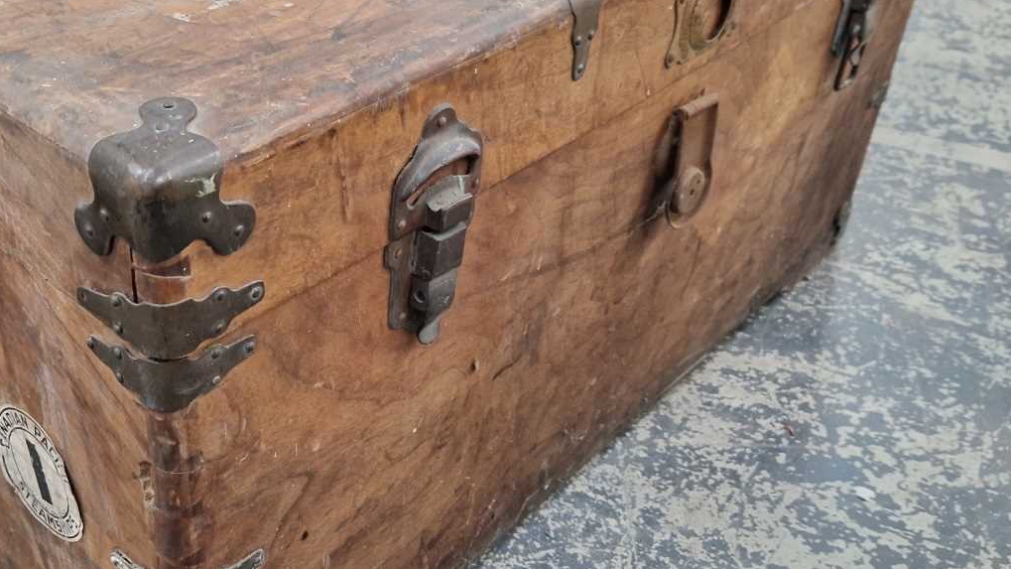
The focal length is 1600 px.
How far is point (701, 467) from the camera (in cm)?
120.2
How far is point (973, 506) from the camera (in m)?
1.173
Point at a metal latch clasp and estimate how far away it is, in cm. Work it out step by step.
Location: (431, 222)
Opposite edges: (420, 342), (451, 108)
Size in pixels = √((451 - 420)² + (342 - 108)²) = 236 px
Actual size ≈ 12.8 cm
Depth = focal length × actual size / size in pixels = 1600 × 12.8 / 236 = 86.8 cm
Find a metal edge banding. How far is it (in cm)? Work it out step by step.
Location: (171, 318)
Opposite edges: (79, 305), (261, 301)
Size in pixels = √((261 - 79)² + (305 - 301)²) = 182 px
Actual size ≈ 8.7 cm
Depth = focal length × actual size / size in pixels = 1600 × 8.7 / 182 = 76.5 cm
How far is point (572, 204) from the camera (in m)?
1.003
